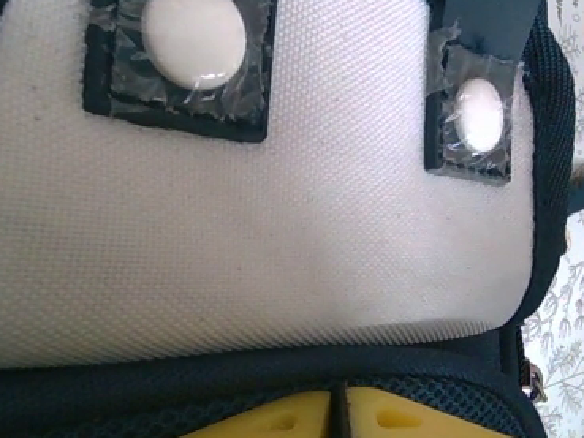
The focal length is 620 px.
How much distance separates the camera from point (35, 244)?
0.070 m

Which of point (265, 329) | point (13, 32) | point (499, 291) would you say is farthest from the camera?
point (499, 291)

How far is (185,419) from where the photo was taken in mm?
78

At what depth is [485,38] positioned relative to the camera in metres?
0.112

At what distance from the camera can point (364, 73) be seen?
3.79 inches

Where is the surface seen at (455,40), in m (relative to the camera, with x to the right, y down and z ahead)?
(0.029, -0.032, 0.106)

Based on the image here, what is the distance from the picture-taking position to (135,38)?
0.235 ft

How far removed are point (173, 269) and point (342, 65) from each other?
0.132 ft

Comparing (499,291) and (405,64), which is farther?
(499,291)

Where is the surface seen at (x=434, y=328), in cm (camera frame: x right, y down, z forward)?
(2.5, 1.9, 10.9)

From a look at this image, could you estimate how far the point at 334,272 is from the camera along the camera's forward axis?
95mm

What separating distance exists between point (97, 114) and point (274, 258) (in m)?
0.031

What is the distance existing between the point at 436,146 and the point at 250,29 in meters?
0.040

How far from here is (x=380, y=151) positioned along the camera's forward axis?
99mm

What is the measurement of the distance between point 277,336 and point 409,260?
1.10 inches

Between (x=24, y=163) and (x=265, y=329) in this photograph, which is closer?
(x=24, y=163)

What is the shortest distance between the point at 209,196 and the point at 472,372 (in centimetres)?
5.9

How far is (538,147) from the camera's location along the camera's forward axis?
128 mm

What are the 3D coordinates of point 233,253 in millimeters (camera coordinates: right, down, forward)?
(-8, 5, 85)

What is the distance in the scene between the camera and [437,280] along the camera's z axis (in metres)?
0.109

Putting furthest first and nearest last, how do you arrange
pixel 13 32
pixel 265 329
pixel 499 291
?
pixel 499 291 > pixel 265 329 > pixel 13 32

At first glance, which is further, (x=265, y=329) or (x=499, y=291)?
(x=499, y=291)

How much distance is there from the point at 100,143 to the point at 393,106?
48mm
